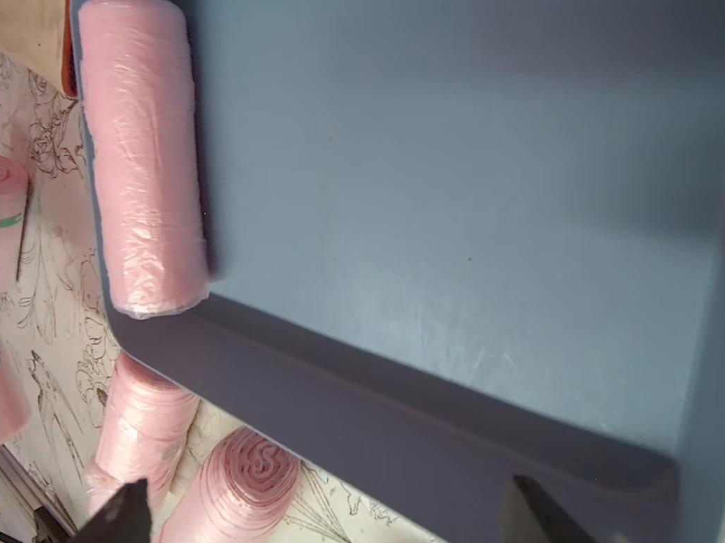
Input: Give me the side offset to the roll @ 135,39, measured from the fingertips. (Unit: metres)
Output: Left: 0.086 metres
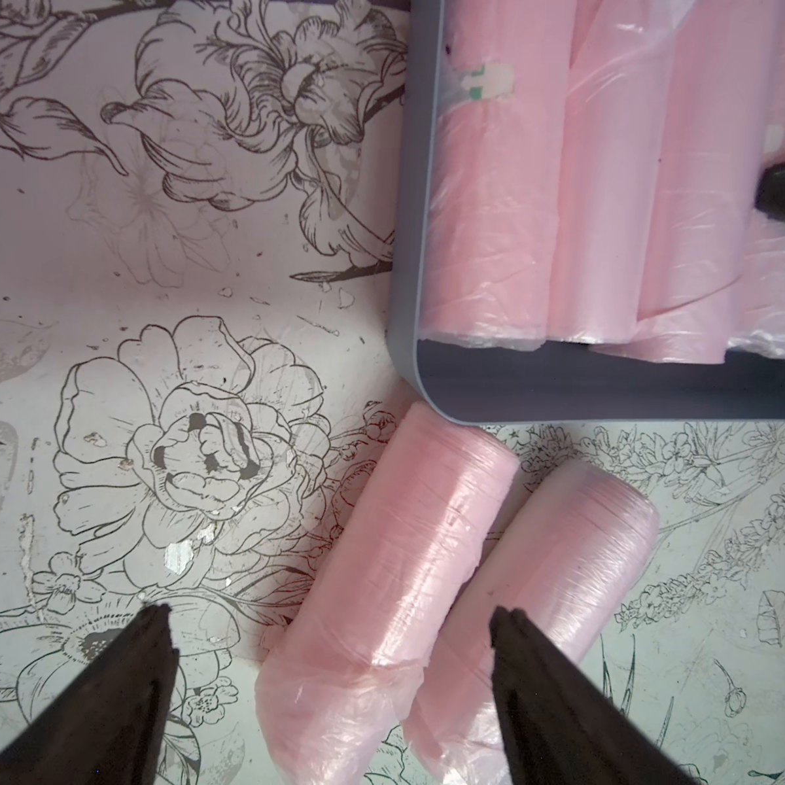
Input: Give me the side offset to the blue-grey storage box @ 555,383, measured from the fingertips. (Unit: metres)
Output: Right: 0.103 metres
